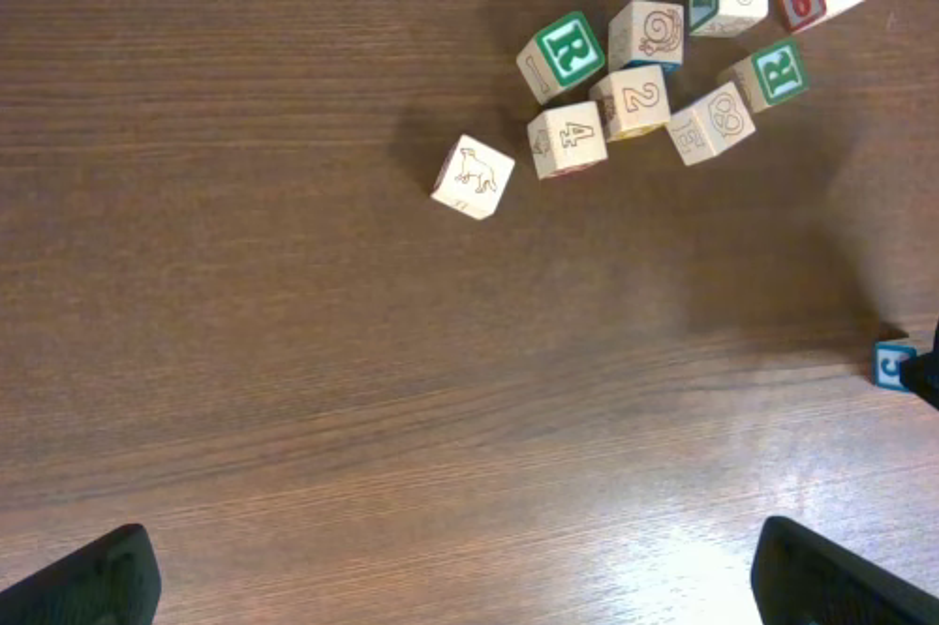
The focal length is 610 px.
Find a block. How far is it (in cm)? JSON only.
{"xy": [560, 57], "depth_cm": 30.8}
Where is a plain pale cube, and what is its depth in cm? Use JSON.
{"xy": [635, 47], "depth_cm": 31.6}
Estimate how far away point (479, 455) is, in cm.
34.5
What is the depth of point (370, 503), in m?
0.334
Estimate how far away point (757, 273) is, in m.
0.374
